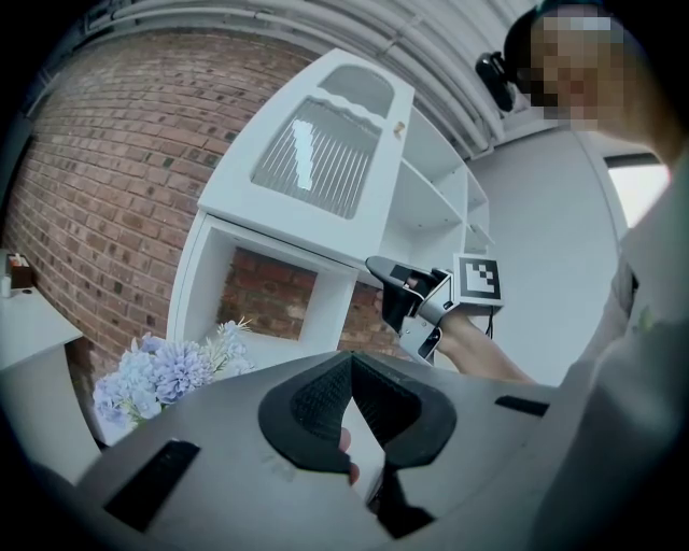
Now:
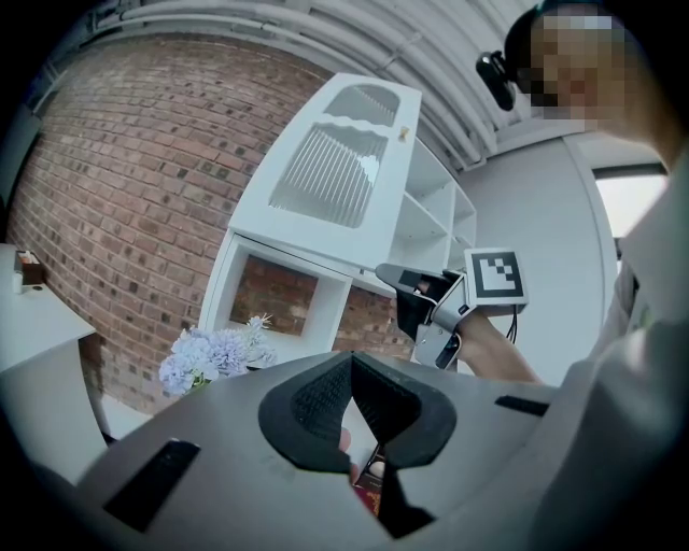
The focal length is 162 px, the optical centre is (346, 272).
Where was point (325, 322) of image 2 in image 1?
[326, 323]
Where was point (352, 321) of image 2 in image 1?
[357, 321]
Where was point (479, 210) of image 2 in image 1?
[491, 199]
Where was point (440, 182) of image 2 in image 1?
[451, 166]
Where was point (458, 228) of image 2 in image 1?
[472, 216]
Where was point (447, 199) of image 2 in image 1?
[460, 185]
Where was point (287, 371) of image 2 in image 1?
on the gripper
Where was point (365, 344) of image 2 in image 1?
[372, 347]
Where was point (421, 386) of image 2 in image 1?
on the gripper
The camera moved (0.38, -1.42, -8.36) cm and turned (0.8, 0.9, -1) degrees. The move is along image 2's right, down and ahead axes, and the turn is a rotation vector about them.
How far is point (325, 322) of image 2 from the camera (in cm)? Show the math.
In image 1: (326, 323)
Lens distortion: small
With the camera's turn undone = (326, 323) rotated by (-0.8, -0.9, 1) degrees = (322, 325)
Disparity in x = 322 − 325 = -3 px, too small to triangulate
Depth by eye ≈ 41.7 cm
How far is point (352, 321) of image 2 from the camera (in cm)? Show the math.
In image 1: (357, 321)
Lens distortion: small
With the camera's turn undone = (357, 321) rotated by (-0.8, -0.9, 1) degrees = (354, 324)
Disparity in y = 324 − 321 = 3 px, too small to triangulate
Depth by eye ≈ 75.4 cm
